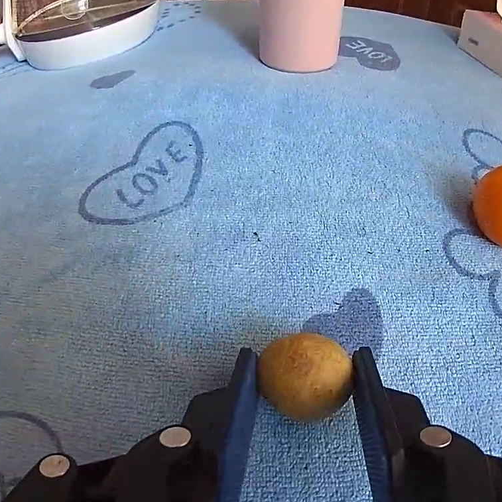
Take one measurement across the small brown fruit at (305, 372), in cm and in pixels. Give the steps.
Actual size ≈ 2.6 cm
Opposite edges: (305, 332), (305, 422)
Size in the image = 422 − 332 = 90 px
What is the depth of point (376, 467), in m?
0.079
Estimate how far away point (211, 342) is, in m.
0.138
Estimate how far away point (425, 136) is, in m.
0.237
